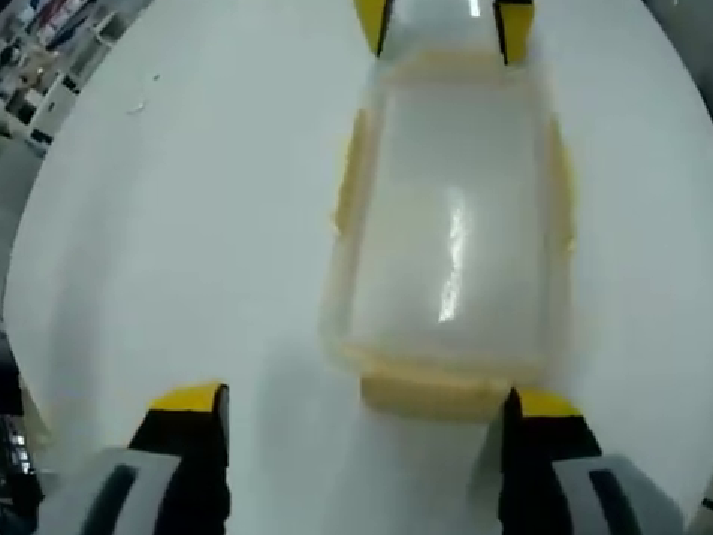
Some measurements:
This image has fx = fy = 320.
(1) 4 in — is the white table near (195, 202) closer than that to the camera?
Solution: no
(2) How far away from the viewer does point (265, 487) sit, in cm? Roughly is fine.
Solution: I'd say 14 cm.
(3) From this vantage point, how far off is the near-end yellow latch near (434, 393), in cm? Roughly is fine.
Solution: I'd say 13 cm.
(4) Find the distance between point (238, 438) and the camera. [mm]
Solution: Estimated at 151 mm.
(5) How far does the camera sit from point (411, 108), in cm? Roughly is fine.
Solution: Point (411, 108) sits about 17 cm away.
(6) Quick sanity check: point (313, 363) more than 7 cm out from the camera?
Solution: yes
